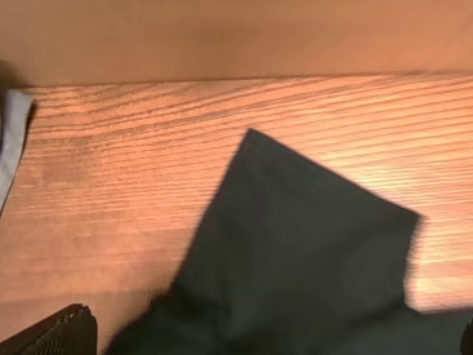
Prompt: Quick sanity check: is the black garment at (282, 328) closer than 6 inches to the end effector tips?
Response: No.

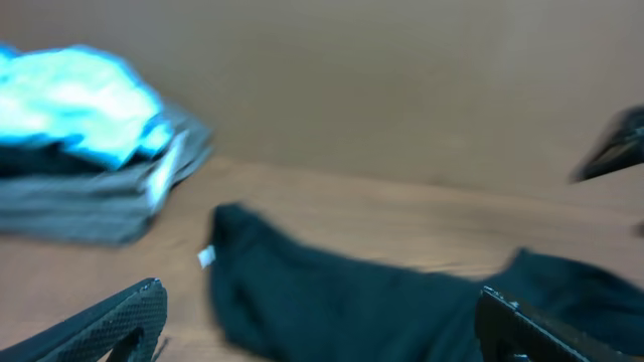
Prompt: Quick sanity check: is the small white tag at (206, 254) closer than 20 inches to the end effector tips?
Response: Yes.

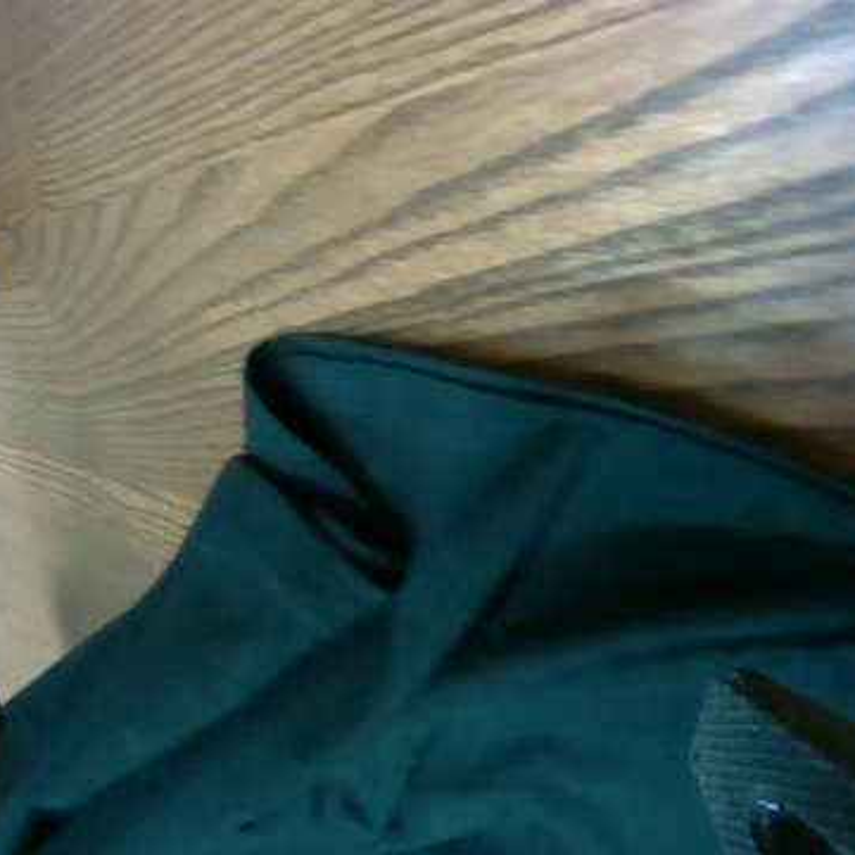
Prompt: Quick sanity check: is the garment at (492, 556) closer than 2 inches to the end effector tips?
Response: No.

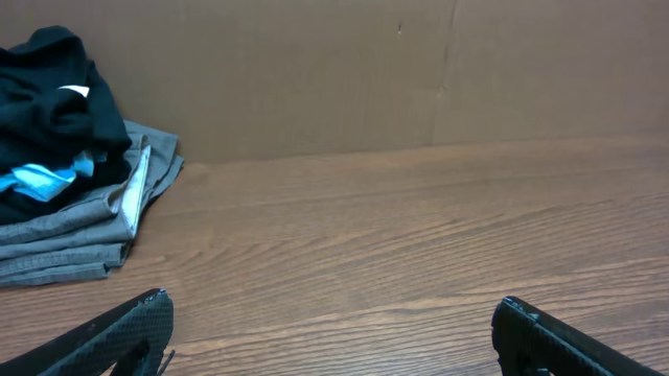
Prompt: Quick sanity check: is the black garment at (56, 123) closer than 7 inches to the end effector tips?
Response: No.

